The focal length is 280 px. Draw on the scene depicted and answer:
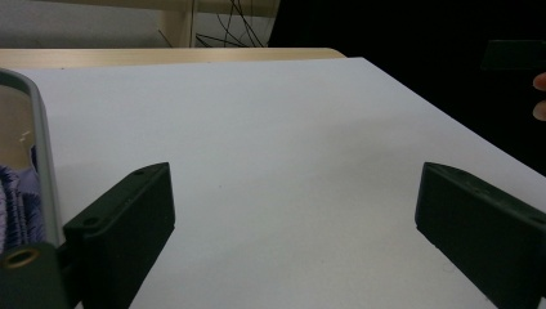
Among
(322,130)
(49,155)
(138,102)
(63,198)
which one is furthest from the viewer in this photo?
(322,130)

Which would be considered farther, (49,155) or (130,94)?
(130,94)

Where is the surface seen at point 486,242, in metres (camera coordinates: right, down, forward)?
(0.054, 0.022, 0.069)

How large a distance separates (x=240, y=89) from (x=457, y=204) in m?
0.379

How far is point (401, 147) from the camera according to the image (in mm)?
421

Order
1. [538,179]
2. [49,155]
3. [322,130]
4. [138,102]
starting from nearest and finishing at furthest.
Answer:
[49,155]
[138,102]
[322,130]
[538,179]

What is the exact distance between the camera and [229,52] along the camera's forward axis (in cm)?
56.0

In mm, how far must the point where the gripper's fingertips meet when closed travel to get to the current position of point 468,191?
57

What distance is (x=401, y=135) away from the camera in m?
0.448

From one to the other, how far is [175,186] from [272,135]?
14.3cm

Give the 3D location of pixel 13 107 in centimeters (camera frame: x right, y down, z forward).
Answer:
(-18.7, -3.4, 20.1)

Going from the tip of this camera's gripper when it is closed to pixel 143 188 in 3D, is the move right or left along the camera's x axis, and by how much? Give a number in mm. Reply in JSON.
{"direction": "left", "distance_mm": 43}

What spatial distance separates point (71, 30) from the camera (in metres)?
1.787

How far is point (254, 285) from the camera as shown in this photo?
21.3 cm

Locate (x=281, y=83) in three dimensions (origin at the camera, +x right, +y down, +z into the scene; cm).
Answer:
(1.7, -12.0, 47.4)

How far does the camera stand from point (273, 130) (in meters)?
0.368

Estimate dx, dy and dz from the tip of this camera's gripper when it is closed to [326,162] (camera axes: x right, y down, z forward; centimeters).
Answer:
(5.7, 0.5, 23.3)

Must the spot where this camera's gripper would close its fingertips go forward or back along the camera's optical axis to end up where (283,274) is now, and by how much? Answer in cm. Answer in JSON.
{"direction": "forward", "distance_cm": 11.2}

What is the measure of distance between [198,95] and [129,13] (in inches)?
92.97

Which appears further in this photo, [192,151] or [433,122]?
[433,122]

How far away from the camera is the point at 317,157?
35.0 centimetres

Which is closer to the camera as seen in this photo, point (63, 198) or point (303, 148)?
point (63, 198)

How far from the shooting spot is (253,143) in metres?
0.338

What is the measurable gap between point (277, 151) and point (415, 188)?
0.183m

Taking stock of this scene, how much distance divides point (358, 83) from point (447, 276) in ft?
1.310

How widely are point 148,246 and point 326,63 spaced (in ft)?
1.930

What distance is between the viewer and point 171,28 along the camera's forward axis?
6.196ft
